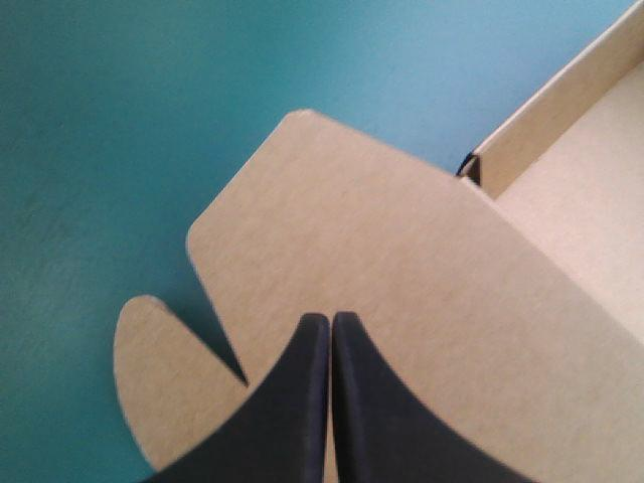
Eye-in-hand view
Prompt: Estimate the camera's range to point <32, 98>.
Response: 0.392 m from the camera.

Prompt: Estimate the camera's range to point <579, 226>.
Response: 0.342 m from the camera.

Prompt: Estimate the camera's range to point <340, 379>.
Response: 0.093 m from the camera.

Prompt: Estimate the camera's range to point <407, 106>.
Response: 0.376 m from the camera.

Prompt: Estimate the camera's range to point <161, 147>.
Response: 0.380 m from the camera.

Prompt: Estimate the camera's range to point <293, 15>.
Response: 0.396 m from the camera.

